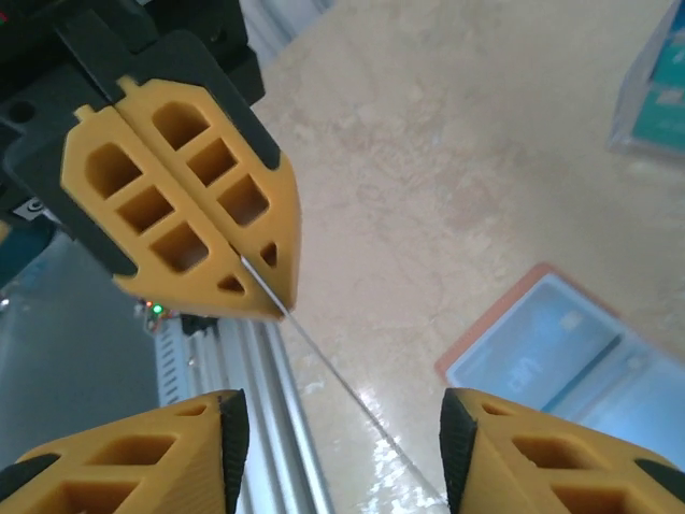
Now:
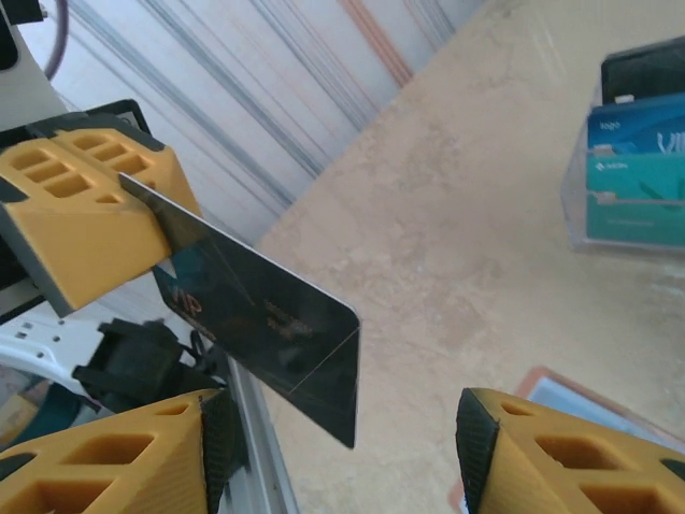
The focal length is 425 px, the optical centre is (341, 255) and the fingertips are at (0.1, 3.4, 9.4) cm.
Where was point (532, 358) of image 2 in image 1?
[541, 253]
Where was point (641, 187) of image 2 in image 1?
out of view
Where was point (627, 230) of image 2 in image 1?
[677, 137]
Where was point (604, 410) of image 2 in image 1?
[600, 310]
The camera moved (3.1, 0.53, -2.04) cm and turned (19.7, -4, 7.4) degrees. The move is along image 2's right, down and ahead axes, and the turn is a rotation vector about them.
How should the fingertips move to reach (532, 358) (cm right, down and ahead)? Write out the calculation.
In image 1: (541, 253)
Lens distortion: small
Without the rotation = (541, 253) rotated by (-19.7, 4, -7.4) degrees = (598, 376)
Parallax in x = 598 - 532 = 66 px
Pixels from centre = 598 - 341 = 257 px
Depth = (focal length × move right - pixels from centre × move ahead) / parallax = (425 × 3.1 - 257 × (-2.04)) / 66 = (1317.5 - (-524.28)) / 66 = 1841.78 / 66 = 27.9 cm
Right of the camera ≈ 12.7 cm
Down from the camera ≈ 6.8 cm
Offset = (right, down, depth) - fingertips = (12.7, 6.8, 27.9) - (0.1, 3.4, 9.4) = (12.6, 3.4, 18.5) cm
If I closed now, would that point be between the fingertips? no
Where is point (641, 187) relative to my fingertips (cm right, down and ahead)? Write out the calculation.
In image 1: out of view, so can't triangulate
Depth ≈ 26.8 cm
Right of the camera ≈ 19.1 cm
Down from the camera ≈ -4.3 cm
Offset = (right, down, depth) - fingertips = (19.1, -4.3, 26.8) - (0.1, 3.4, 9.4) = (19.0, -7.7, 17.4) cm
If I closed now, would that point be between the fingertips? no
